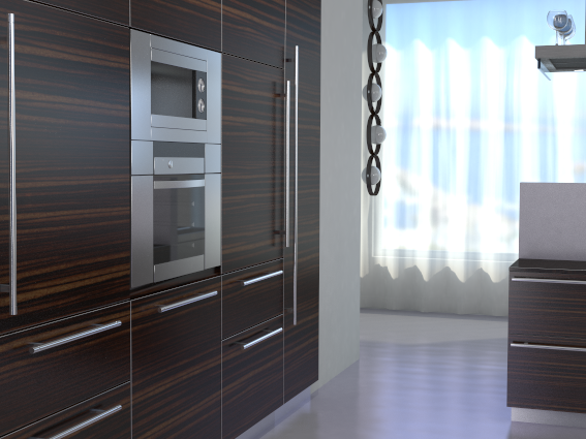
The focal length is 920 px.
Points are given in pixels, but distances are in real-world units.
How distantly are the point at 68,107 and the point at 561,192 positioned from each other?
10.5 ft

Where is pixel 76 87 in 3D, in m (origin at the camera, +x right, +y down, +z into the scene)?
(-0.71, -0.44, 3.05)

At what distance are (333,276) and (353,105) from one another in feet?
3.97

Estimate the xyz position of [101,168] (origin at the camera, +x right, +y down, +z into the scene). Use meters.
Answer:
(-0.66, -0.18, 3.20)

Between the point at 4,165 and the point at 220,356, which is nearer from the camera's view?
the point at 4,165

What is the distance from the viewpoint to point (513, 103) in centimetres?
820

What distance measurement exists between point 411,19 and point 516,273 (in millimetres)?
4175

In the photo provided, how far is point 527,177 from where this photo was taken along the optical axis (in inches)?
322

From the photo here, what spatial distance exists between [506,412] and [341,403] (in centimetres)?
95

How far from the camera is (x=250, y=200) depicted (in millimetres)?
4459

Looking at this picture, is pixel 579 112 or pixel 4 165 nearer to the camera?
pixel 4 165

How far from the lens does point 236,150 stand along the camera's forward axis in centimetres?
428

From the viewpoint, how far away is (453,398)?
5490 mm

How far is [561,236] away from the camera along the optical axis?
525 cm

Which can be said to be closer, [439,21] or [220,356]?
[220,356]

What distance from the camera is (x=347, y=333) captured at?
6293mm

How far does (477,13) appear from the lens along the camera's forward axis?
825 cm

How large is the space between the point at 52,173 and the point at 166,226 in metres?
0.80

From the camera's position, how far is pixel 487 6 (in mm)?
8235

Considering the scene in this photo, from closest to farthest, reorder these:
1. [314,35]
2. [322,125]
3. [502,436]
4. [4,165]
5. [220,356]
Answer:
1. [4,165]
2. [220,356]
3. [502,436]
4. [314,35]
5. [322,125]

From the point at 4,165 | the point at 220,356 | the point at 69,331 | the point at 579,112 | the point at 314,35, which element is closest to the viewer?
the point at 4,165

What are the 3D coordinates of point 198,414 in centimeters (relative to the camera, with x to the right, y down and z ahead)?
(-41, 84, 399)

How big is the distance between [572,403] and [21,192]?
3.25 meters
